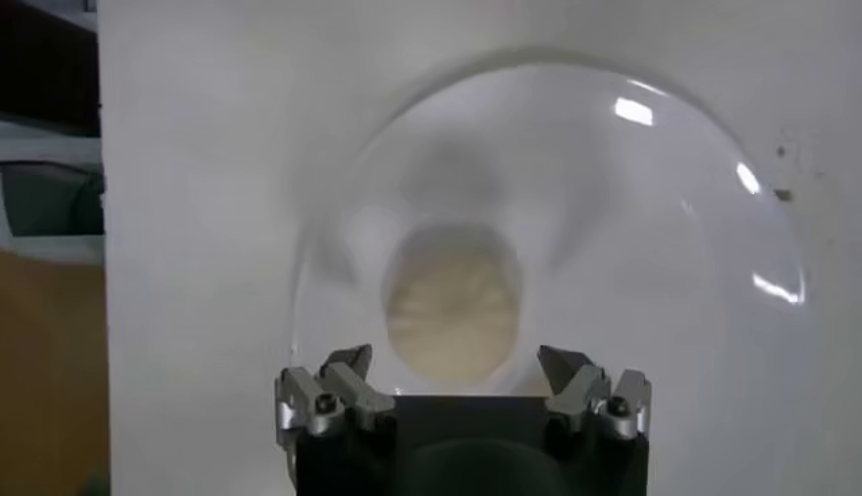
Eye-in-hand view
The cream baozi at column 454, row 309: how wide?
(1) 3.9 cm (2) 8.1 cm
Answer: 2
